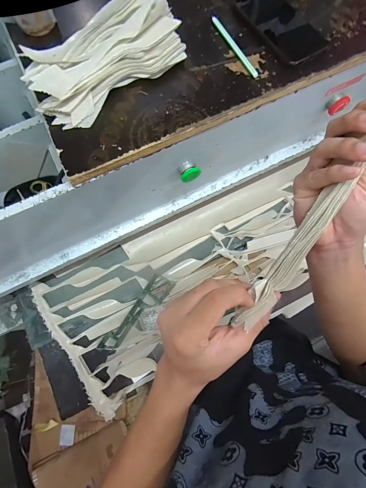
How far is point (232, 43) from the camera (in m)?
0.39
